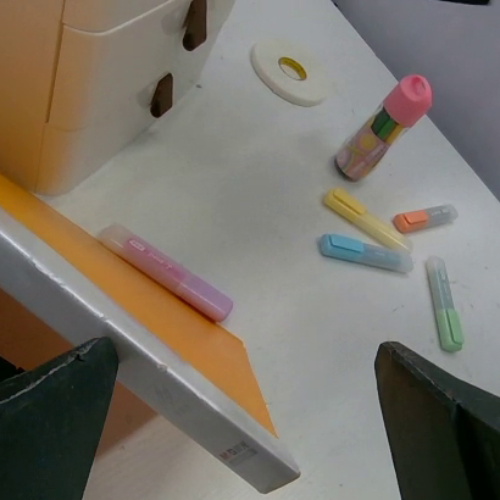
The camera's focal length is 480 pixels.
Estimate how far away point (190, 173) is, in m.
0.46
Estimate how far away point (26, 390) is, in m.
0.10
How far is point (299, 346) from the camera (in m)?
0.43
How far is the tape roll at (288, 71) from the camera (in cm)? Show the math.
Actual size ≈ 11.1 cm
Edge pixels: (260, 41), (320, 102)
Size in pixels = √((320 − 260)² + (102 − 41)²) = 86 px
Depth = focal length × actual size ÷ size in pixels = 480 × 11.1 ÷ 86 = 62.0 cm
